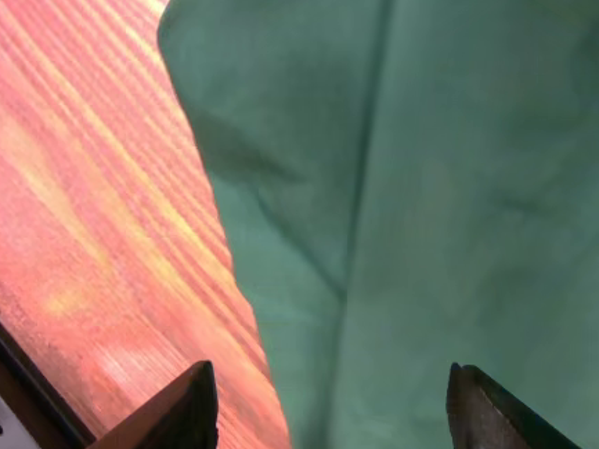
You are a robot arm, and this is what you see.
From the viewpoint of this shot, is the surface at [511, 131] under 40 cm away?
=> yes
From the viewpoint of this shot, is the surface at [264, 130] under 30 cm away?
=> yes
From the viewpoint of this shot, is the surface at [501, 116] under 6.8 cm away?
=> no
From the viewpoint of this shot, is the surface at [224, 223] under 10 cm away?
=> no
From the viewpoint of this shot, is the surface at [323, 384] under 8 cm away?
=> no
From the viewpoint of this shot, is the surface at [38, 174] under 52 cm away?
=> yes
